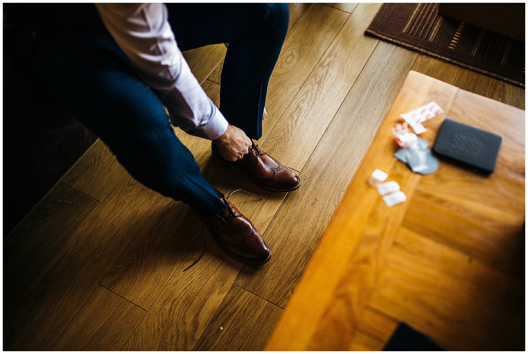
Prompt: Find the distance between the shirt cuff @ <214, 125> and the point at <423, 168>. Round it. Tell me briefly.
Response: 50 centimetres

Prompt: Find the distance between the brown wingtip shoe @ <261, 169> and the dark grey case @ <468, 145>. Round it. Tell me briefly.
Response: 60 centimetres

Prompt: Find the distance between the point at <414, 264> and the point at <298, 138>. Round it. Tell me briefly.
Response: 73 centimetres

